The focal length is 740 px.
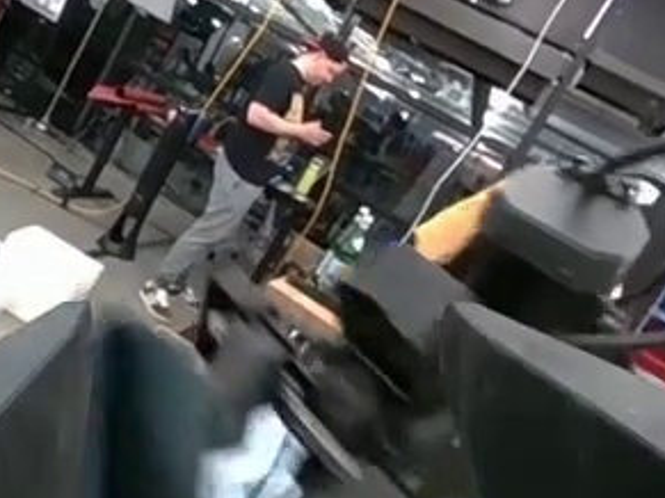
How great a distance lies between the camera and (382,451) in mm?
299

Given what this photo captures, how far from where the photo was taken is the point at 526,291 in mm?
313

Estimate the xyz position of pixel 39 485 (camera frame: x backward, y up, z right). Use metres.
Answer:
(-0.079, -0.026, -0.033)

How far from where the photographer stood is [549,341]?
0.094 meters

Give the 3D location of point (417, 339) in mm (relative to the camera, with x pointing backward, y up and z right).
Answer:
(-285, -33, 29)

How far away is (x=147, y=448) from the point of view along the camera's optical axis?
0.755ft

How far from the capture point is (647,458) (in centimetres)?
7.0

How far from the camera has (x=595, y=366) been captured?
8.8 centimetres

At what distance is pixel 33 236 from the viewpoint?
3.036m

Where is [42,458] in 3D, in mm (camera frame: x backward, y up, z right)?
(-80, -23, -32)

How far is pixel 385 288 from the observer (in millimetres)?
296

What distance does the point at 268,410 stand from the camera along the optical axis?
30.8 centimetres
